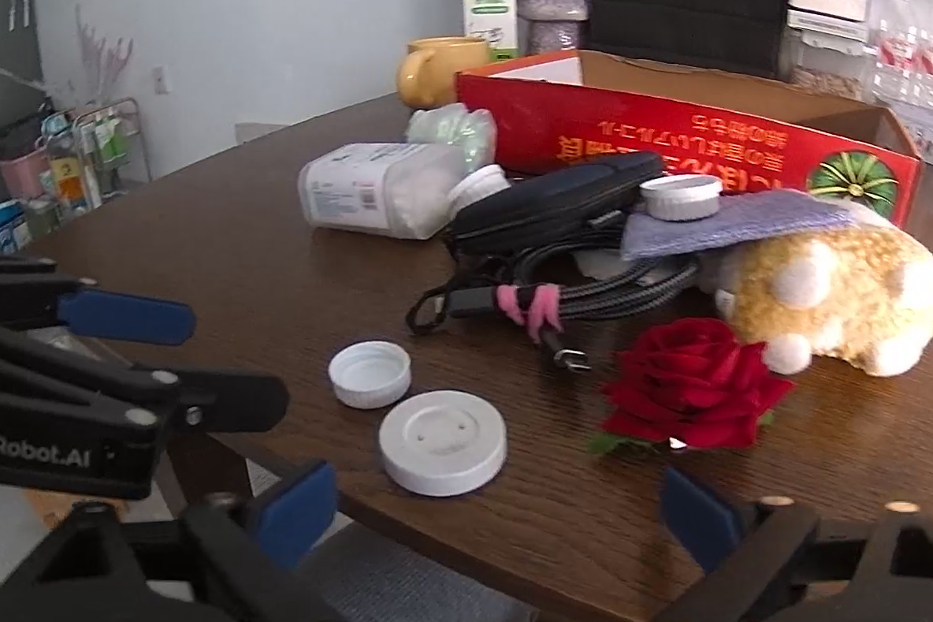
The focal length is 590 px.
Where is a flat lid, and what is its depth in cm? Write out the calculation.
Location: (444, 443)
Opposite edges: (377, 444), (507, 444)
Apparent size = 507 − 377 = 130 px
Actual size ≈ 4.0 cm
Depth = focal length × actual size ÷ apparent size = 590 × 4.0 ÷ 130 = 18.2 cm
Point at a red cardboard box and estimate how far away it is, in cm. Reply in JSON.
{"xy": [698, 132], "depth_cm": 33.2}
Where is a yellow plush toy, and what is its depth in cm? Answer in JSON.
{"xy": [840, 297], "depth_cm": 19.6}
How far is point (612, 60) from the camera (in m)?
0.547
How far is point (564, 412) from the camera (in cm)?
20.4
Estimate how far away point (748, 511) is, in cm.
9.8
